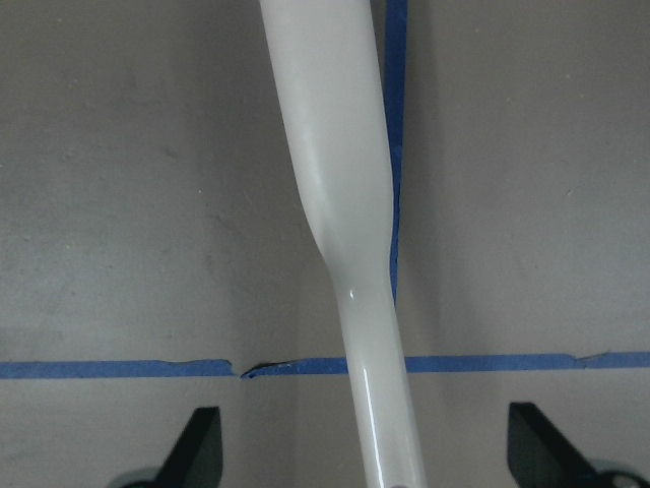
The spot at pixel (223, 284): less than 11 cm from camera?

no

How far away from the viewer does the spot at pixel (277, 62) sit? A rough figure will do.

Its depth is about 17 cm.

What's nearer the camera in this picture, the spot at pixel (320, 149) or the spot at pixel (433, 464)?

The spot at pixel (320, 149), by the look of it.

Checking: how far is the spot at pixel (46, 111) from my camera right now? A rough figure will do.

Somewhere near 22 cm.

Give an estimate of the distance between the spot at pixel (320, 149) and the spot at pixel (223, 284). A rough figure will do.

About 10 cm apart.

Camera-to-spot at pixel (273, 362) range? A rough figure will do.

Depth: 26 cm.

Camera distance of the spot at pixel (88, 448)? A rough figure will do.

26 cm or so.

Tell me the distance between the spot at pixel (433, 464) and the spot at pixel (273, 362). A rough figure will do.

Straight line: 11 cm.

